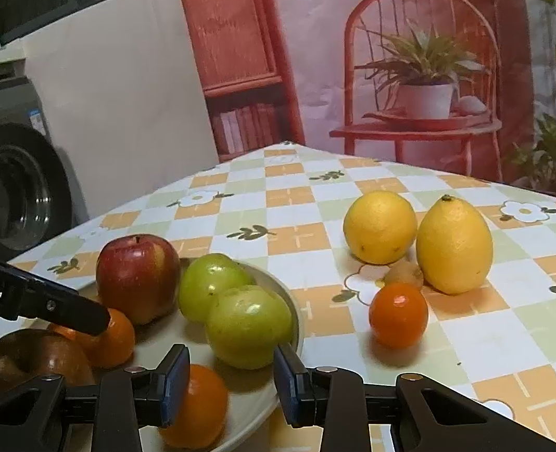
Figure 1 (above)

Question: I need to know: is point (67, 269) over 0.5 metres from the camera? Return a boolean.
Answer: false

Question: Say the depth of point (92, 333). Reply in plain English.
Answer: The camera is 0.185 metres from point (92, 333).

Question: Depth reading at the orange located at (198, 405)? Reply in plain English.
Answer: Depth: 0.143 metres.

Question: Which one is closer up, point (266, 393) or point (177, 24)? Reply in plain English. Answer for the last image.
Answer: It looks like point (266, 393) is nearer.

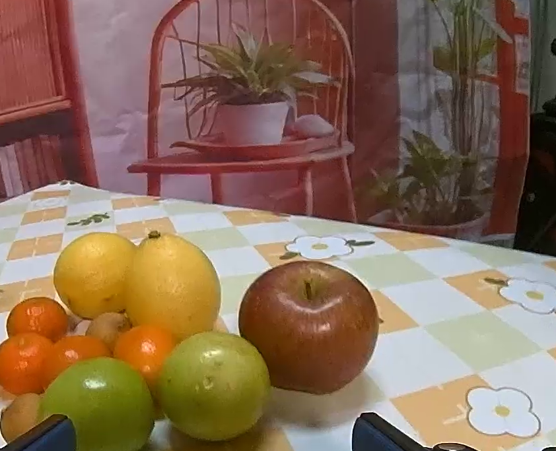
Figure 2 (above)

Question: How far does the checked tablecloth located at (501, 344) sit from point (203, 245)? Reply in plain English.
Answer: Best guess: 0.256 metres.

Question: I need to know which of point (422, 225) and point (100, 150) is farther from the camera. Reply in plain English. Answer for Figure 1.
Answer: Point (100, 150) is deeper.

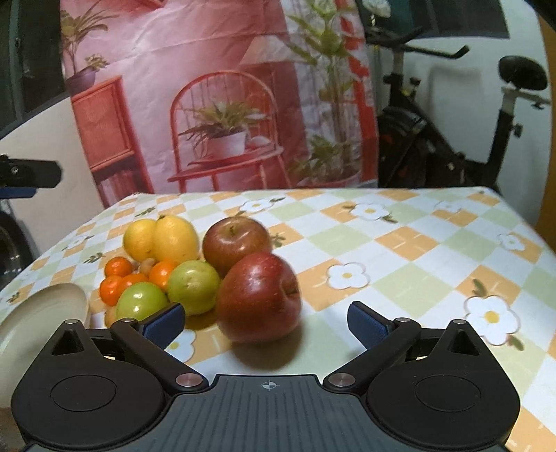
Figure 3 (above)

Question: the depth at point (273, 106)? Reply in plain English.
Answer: Point (273, 106) sits about 0.886 metres away.

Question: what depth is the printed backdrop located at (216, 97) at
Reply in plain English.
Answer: Its depth is about 0.801 metres.

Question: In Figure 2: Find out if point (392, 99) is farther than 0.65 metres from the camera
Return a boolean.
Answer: true

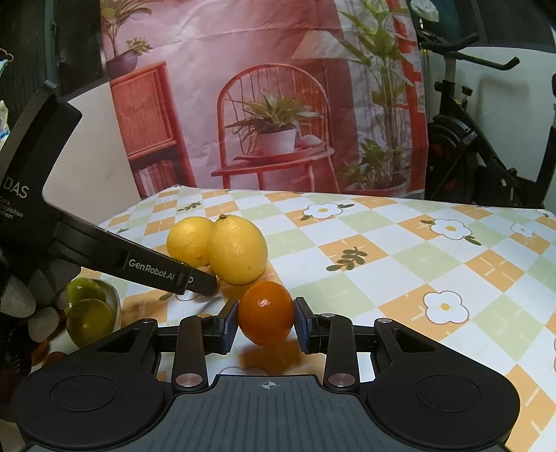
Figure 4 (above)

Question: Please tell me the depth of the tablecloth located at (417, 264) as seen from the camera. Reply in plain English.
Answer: Close to 0.214 metres.

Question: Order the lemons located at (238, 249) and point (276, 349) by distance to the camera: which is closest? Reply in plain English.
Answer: point (276, 349)

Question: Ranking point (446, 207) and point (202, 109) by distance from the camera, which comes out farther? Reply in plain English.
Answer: That's point (202, 109).

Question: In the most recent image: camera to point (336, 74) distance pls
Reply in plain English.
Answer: Somewhere near 0.769 metres.

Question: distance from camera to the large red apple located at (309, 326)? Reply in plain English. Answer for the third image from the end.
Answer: 0.204 metres, roughly.

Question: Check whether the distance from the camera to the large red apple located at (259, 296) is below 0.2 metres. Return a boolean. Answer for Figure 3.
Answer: true

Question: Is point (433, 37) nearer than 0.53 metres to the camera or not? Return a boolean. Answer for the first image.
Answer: false

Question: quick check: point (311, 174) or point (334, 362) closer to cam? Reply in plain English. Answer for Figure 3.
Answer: It's point (334, 362).

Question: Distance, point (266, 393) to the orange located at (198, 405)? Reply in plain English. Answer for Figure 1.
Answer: ~0.049 metres

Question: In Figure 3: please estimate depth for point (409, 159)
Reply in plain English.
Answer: I'd estimate 1.036 metres.

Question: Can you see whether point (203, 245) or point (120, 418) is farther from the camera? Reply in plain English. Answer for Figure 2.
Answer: Point (203, 245).

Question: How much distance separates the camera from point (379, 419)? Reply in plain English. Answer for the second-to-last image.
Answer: 0.041 metres or so.

